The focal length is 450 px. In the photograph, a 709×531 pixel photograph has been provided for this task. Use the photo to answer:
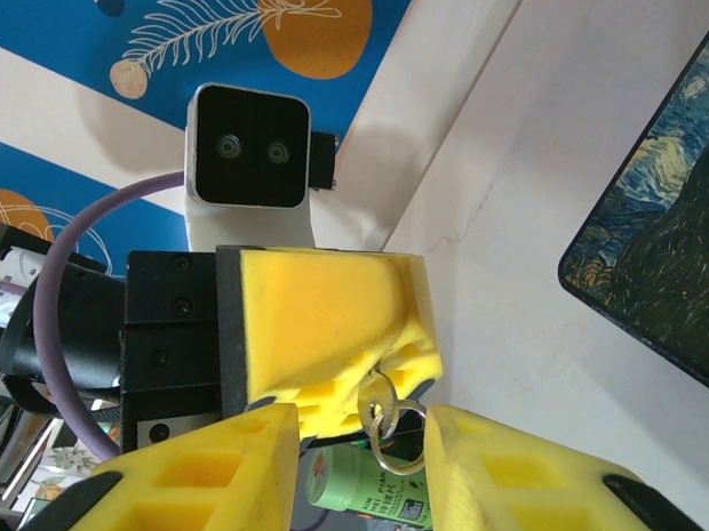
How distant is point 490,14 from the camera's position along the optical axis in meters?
0.66

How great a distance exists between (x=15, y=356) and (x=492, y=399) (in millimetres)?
318

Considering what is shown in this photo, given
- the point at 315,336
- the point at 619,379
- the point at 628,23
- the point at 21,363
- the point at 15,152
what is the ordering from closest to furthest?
the point at 315,336 → the point at 21,363 → the point at 619,379 → the point at 628,23 → the point at 15,152

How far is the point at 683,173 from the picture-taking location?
0.18m

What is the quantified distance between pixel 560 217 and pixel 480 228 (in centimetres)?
11.5

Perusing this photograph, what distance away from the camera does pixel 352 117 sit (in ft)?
2.25

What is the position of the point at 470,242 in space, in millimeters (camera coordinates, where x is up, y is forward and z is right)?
(25, 491, 127)

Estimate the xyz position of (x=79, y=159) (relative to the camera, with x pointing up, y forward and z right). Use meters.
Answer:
(0.155, 0.651, -0.402)

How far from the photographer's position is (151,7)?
589mm

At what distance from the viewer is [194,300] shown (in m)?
0.15

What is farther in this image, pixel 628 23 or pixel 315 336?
pixel 628 23

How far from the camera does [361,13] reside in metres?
0.63

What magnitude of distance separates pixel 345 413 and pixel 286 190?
9.1 centimetres

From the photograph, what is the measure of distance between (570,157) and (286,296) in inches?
14.68

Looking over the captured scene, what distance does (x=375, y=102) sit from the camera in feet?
2.23

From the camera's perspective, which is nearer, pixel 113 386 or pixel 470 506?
pixel 470 506

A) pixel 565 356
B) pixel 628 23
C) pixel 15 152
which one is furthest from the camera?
pixel 15 152

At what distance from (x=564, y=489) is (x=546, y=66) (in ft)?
1.72

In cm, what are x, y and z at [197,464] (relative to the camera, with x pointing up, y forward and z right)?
(-3.2, 7.2, -2.5)

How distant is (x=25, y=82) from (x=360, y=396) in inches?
28.48

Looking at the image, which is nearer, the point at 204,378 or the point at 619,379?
the point at 204,378

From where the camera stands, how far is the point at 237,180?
6.42 inches

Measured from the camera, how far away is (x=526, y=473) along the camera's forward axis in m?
0.07
